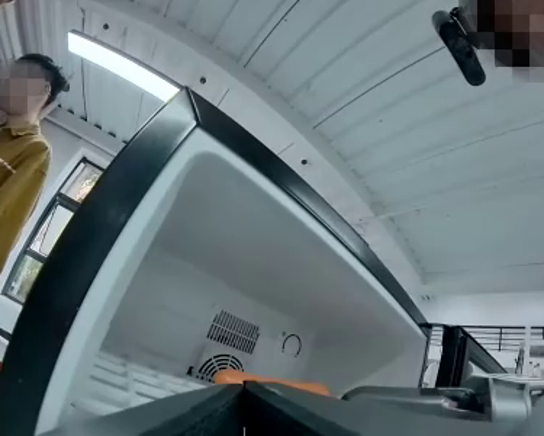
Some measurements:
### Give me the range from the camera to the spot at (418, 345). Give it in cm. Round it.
25cm

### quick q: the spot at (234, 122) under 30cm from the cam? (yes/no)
Yes

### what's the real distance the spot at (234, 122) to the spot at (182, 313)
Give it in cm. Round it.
24cm

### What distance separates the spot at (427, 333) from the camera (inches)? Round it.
10in

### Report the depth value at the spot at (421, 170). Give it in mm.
1814mm

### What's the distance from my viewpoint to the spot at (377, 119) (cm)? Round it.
164cm

